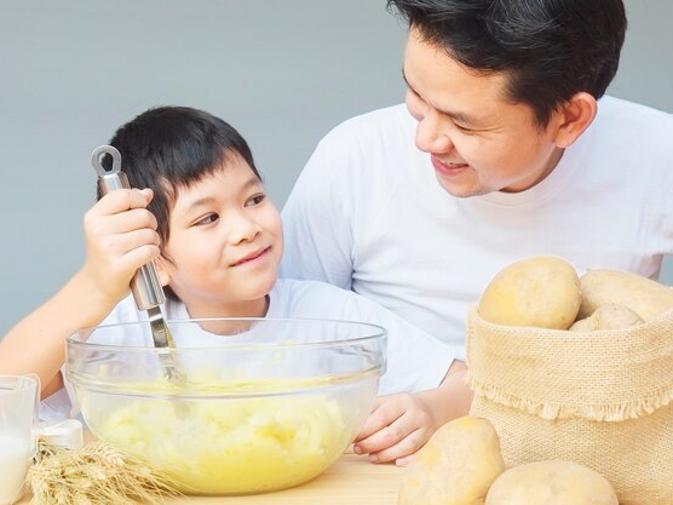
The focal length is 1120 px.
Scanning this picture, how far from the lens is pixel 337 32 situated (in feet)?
8.47

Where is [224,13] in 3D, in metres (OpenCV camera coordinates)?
(-0.25, -0.54, 2.53)

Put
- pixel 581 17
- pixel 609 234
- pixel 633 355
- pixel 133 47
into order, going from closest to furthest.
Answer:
pixel 633 355, pixel 581 17, pixel 609 234, pixel 133 47

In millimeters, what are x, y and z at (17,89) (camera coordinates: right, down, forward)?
(-710, -364, 2479)

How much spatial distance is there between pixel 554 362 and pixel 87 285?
2.18ft

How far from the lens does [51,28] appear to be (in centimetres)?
248

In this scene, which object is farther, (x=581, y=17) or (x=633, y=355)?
(x=581, y=17)

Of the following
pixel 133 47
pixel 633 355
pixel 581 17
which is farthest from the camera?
pixel 133 47

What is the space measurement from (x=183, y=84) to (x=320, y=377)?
161cm

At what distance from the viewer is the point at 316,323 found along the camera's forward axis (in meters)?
1.19

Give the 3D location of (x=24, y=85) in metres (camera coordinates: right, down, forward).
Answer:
(-0.69, -0.37, 2.48)

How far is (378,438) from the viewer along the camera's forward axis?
117 cm

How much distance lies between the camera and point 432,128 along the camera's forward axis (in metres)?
1.42

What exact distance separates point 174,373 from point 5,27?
1681 mm

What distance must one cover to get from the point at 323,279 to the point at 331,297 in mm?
170

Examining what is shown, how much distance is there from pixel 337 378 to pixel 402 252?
771mm

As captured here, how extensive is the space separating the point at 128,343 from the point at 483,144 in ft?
1.75

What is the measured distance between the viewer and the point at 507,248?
173 cm

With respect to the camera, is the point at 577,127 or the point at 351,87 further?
the point at 351,87

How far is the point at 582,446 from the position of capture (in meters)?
0.89

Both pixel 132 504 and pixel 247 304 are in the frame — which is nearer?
pixel 132 504

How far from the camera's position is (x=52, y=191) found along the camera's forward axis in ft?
8.28

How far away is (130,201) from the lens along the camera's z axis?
1.22 metres
